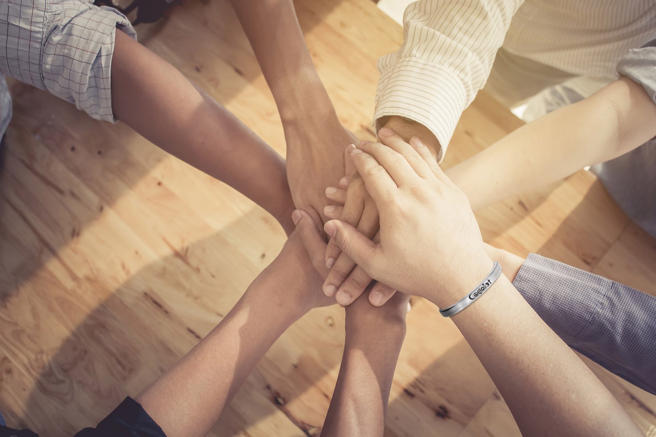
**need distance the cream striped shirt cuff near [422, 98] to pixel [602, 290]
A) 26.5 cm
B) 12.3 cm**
A)

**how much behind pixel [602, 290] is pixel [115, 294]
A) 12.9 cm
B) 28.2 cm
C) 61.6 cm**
A)

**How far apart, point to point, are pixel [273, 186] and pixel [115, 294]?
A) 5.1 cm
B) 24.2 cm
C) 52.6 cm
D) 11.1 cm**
B)

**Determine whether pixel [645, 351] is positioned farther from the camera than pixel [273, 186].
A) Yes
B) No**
B)

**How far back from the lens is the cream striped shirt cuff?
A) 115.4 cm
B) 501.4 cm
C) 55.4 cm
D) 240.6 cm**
C)

